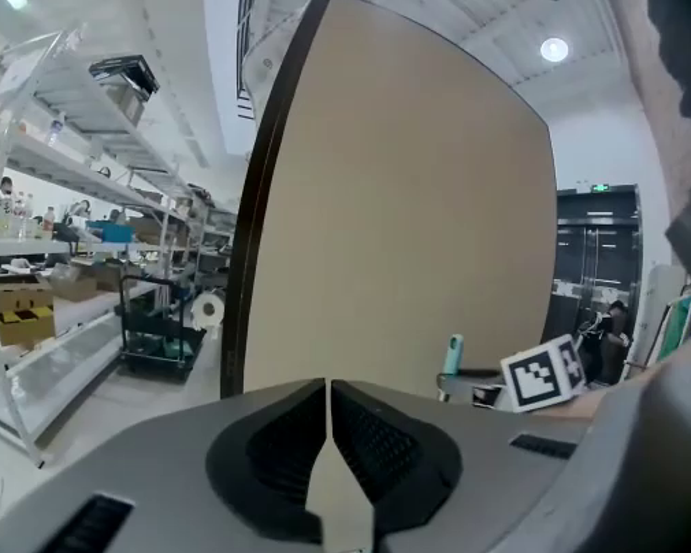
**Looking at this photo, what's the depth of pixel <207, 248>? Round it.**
The distance between the lens and pixel <207, 248> is 10 ft.

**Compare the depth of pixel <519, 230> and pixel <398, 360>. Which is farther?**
Out of pixel <519, 230> and pixel <398, 360>, the one further from the camera is pixel <519, 230>.

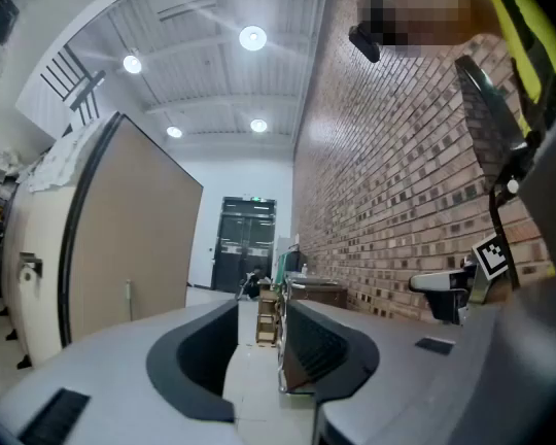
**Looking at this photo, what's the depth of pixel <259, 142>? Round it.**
The distance between the lens and pixel <259, 142> is 19 ft.

